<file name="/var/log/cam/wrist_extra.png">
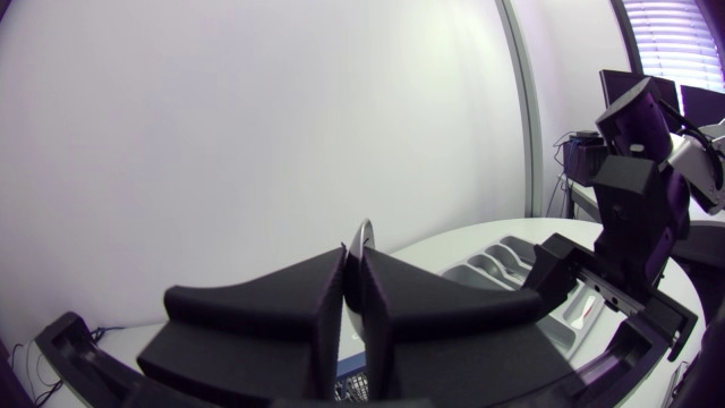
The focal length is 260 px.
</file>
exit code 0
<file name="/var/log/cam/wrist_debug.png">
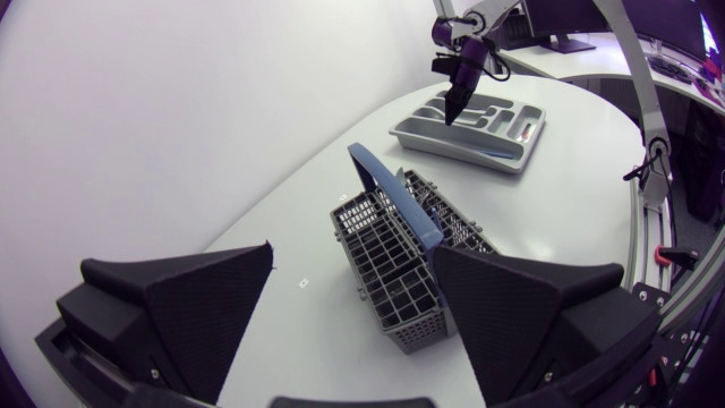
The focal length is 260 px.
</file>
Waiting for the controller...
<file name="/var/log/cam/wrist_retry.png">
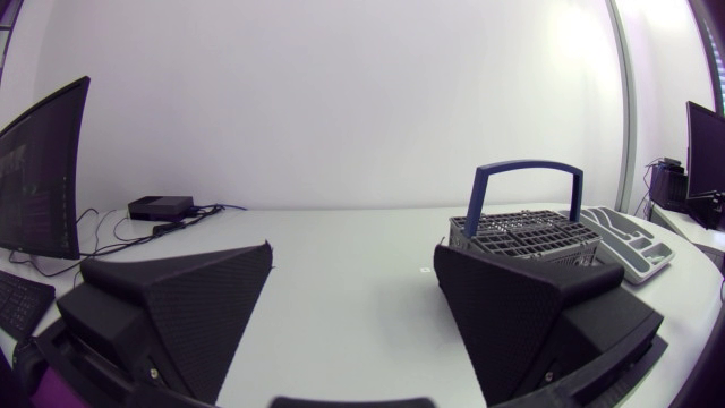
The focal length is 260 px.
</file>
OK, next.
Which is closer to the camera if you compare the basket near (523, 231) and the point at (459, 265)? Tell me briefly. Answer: the point at (459, 265)
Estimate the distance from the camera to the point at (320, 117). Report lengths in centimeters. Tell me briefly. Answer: Roughly 75.6 cm from the viewpoint.
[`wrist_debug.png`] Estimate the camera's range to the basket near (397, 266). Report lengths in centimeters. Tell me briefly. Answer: Maybe 27.5 cm.
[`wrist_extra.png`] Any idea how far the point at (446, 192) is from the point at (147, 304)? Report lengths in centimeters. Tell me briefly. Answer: Roughly 106.5 cm.
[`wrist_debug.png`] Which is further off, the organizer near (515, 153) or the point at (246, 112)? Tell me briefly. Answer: The point at (246, 112).
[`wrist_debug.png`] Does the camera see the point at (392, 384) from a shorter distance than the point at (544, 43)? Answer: Yes
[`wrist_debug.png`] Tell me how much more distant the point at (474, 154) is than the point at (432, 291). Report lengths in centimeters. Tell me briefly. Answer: Around 25.1 cm deeper.
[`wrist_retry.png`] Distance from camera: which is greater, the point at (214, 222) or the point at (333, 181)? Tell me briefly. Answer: The point at (333, 181) is the more distant one.
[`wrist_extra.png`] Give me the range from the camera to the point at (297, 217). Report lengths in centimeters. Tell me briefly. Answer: 68.1 cm from the camera.
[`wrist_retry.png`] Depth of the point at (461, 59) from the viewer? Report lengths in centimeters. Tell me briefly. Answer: It's about 72.3 cm away.
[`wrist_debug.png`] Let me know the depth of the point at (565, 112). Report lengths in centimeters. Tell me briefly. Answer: Looks like 52.2 cm.
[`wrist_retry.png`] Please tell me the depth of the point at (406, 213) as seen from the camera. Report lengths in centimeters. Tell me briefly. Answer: Close to 76.2 cm.
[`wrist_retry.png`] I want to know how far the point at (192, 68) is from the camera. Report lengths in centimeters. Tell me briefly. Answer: Somewhere near 70.0 cm.
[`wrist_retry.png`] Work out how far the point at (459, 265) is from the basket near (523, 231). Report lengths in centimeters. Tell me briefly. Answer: Around 29.0 cm.
